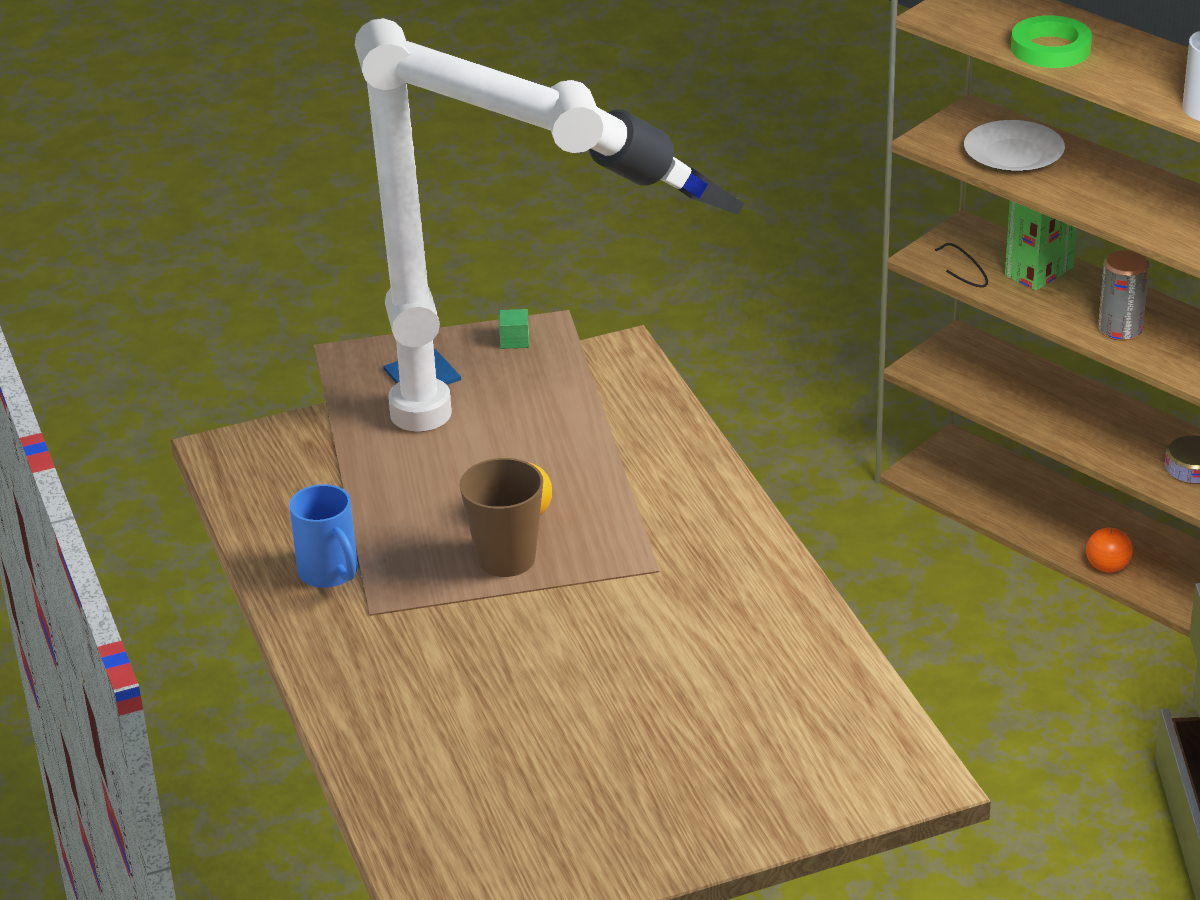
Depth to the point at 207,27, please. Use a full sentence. Relative to the camera, the point at 207,27 sits at a depth of 597 cm.
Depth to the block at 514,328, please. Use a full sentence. Relative to the camera, the block at 514,328 sits at a depth of 332 cm.
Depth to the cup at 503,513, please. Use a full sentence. Relative to the camera, the cup at 503,513 sits at a depth of 292 cm.
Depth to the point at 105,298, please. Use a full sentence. Relative to the camera, the point at 105,298 sits at a depth of 513 cm.
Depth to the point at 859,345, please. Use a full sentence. Relative to the camera, the point at 859,345 sits at a depth of 492 cm.
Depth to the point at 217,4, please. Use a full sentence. Relative to the camera, the point at 217,4 sits at a depth of 606 cm.
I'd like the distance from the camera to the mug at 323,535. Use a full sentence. Seen from the camera, the mug at 323,535 lies at a depth of 294 cm.
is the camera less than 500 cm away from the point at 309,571 yes
